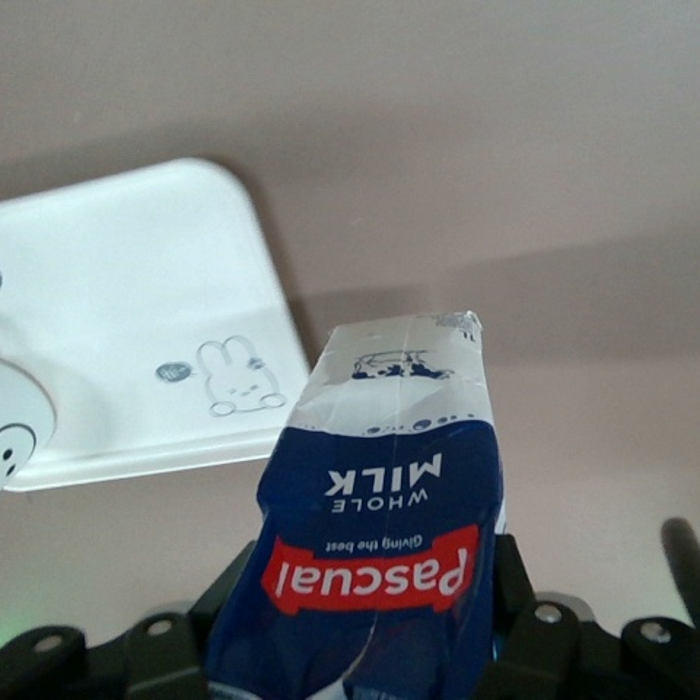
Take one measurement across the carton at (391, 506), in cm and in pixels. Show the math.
True span ~ 6.8 cm
Edge pixels: (258, 506), (502, 506)
Span in pixels = 502 - 258 = 244 px
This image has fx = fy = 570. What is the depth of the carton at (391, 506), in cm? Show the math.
Distance from the camera = focal length * true span / span in pixels = 570 * 6.8 / 244 = 15.9 cm
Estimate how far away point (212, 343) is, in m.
0.398
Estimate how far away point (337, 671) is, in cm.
11.2
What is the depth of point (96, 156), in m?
0.344
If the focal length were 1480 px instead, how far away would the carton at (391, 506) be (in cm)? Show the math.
Distance from the camera = focal length * true span / span in pixels = 1480 * 6.8 / 244 = 41.2 cm
